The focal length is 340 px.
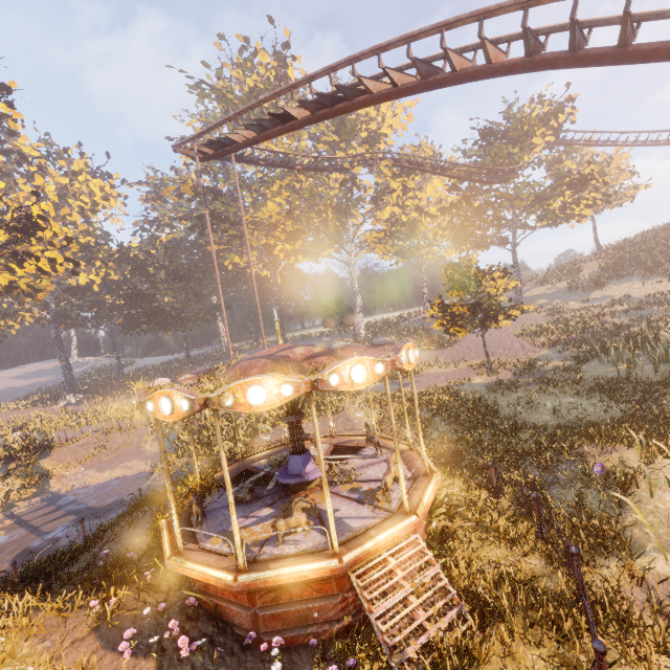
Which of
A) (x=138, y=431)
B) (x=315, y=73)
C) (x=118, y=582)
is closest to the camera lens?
(x=118, y=582)

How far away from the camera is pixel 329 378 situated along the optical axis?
21.3 ft

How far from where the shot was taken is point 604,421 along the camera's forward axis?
13148mm

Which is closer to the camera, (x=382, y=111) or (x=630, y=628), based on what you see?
(x=630, y=628)

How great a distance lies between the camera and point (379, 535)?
699cm

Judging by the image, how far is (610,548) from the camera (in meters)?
7.54

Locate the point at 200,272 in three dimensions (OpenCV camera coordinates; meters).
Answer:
(-19.11, -8.85, 47.59)

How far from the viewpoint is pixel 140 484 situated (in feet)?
56.2

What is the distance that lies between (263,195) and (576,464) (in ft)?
145

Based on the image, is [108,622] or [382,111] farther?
[382,111]

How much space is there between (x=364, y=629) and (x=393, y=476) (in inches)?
123

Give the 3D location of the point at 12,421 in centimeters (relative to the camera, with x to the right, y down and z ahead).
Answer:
(-3715, 993, 3853)

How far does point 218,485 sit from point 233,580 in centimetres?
527

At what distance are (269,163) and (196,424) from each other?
24.2 meters

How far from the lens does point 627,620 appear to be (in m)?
5.81

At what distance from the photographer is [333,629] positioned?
686 cm

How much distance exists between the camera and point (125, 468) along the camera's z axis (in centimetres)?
1945

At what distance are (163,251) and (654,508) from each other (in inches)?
2193

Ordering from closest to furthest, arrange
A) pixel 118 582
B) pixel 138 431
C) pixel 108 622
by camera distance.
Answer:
1. pixel 108 622
2. pixel 118 582
3. pixel 138 431

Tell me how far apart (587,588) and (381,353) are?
22.9 ft

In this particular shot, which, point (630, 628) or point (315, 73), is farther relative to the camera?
point (315, 73)

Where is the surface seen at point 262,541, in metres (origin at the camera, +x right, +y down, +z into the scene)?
(-1.68, 4.77, 7.73)

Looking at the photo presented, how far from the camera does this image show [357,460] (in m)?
11.5
